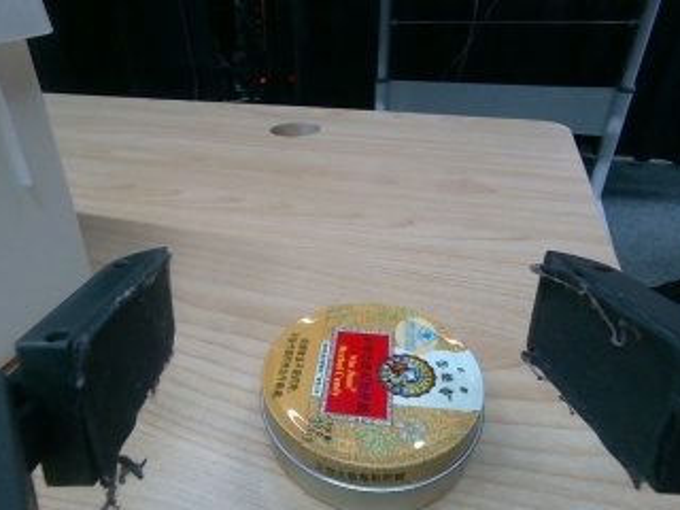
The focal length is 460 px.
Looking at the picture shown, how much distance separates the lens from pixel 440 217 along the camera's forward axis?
29.6 cm

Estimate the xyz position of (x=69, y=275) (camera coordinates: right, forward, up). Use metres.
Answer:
(-0.128, 0.208, -0.010)

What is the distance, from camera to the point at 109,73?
6.013ft

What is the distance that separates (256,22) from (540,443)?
1883 mm

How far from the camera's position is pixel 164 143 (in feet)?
1.40

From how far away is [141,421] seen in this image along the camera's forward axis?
0.525ft

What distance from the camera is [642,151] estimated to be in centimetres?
193.8

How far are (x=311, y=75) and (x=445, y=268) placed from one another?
5.878ft

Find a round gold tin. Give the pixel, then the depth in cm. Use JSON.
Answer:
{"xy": [372, 400], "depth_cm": 14.0}

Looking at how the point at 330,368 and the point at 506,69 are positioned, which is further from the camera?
the point at 506,69

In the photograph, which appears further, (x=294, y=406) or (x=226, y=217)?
(x=226, y=217)

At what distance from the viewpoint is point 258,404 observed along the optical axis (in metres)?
0.17

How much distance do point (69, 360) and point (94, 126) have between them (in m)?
0.50

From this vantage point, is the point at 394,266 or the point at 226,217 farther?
the point at 226,217

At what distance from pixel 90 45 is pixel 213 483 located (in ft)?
6.93

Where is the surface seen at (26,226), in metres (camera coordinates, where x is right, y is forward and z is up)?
(-0.129, 0.180, 0.012)

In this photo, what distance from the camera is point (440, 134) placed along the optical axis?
44.2 cm

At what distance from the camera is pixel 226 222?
292 mm
